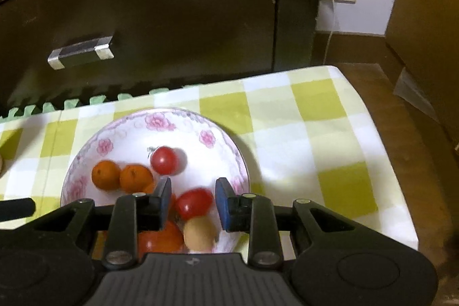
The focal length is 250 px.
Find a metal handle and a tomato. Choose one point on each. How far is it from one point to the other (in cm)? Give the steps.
Metal handle: at (95, 49), depth ≈ 25.3 cm
Tomato: at (165, 161), depth ≈ 23.0 cm
Gap in the image plane ≈ 14.1 cm
Depth gap = 25.3 - 23.0 = 2.3 cm
Total distance = √(gap in the image plane² + depth gap²) = √(14.1² + 2.3²) = 14.3 cm
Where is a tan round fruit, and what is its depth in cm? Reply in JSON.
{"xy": [198, 230], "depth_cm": 18.1}
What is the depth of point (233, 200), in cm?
10.3
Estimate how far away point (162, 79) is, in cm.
31.0
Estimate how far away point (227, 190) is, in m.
0.12
